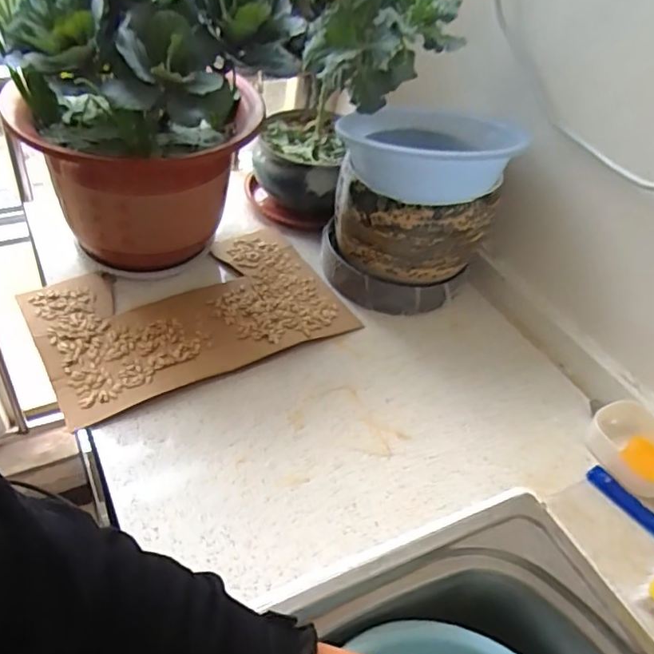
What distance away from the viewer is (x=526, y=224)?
82.7cm

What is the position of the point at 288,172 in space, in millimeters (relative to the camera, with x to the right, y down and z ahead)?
(-63, -240, 889)

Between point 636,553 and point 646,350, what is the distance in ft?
0.776

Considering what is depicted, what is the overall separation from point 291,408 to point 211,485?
137 millimetres

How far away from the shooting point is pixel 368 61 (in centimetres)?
71.5

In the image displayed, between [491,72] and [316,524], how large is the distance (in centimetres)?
60.1

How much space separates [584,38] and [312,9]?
368mm

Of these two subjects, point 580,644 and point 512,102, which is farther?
point 512,102

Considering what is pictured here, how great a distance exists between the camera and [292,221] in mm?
936

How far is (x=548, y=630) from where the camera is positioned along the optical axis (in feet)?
1.887

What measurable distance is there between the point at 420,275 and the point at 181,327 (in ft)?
1.079

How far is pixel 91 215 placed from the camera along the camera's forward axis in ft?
2.285

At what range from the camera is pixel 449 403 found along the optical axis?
2.383 feet

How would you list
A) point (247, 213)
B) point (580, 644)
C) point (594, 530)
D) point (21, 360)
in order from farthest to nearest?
point (21, 360), point (247, 213), point (594, 530), point (580, 644)

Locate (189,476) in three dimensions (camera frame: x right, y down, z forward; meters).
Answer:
(-0.149, 0.161, 0.591)

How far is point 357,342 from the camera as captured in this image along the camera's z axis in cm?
77.4

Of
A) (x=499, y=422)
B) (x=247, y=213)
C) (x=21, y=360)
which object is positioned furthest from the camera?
(x=21, y=360)

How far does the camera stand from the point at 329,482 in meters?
0.611

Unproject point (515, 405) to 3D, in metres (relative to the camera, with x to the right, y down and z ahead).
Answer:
(0.233, 0.099, 0.736)

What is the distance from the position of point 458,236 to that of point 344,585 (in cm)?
44.2

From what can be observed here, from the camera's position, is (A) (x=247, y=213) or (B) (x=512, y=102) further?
(A) (x=247, y=213)

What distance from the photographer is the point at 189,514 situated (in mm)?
563

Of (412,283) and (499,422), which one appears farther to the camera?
(412,283)
